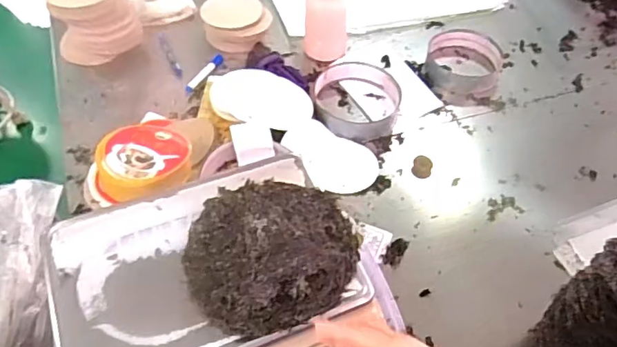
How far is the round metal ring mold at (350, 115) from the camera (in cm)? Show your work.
Endpoints: (310, 96), (402, 96)
True size: about 19.5 cm
Size in the image = 402 - 310 = 92 px
Focal length: about 530 px
Distance from the camera = focal length * true size / size in the image = 530 * 19.5 / 92 = 112.3 cm
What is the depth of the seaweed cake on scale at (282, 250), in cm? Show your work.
Endpoints: (181, 259), (359, 259)
True size: about 19.4 cm
Size in the image = 359 - 181 = 178 px
Distance from the camera = focal length * true size / size in the image = 530 * 19.4 / 178 = 57.8 cm
